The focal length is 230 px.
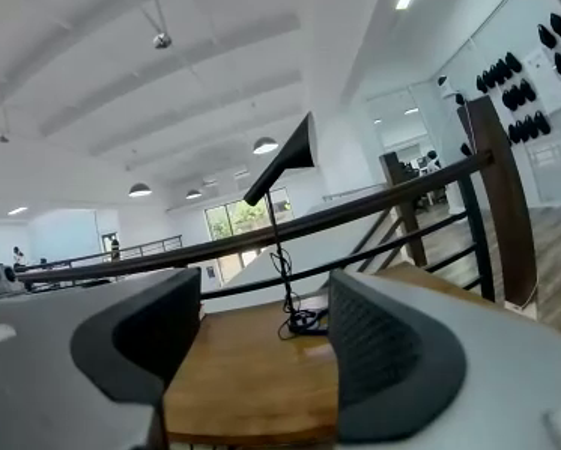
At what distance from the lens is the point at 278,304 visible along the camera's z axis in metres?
0.94

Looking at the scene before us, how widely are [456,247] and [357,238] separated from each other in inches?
53.22

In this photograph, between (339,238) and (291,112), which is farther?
(291,112)

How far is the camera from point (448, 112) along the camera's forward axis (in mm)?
3045

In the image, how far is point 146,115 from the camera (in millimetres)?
3894

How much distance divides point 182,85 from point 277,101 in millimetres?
2402

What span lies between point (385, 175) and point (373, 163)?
111.3cm

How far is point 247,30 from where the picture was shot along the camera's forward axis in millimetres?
2576

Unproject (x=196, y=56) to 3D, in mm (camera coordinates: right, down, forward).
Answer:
(-1305, -2546, 2700)

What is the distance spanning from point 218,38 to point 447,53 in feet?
11.59

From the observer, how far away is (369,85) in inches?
125.07

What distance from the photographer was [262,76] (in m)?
3.88

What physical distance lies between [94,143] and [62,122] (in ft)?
4.33

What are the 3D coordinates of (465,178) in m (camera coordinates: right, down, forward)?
(0.930, -0.176, 0.969)

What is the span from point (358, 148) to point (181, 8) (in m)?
3.32

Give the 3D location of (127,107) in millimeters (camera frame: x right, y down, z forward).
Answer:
(-2970, -2103, 3371)

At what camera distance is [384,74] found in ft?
10.22

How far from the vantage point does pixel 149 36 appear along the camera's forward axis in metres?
2.06

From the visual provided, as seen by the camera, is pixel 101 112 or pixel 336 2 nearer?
pixel 336 2

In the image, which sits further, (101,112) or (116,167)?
(116,167)

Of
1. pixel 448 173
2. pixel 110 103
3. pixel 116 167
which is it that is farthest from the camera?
pixel 116 167

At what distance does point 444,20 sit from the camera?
6.494ft

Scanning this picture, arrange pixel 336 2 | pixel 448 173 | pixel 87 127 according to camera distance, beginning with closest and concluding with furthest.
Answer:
pixel 448 173 < pixel 336 2 < pixel 87 127
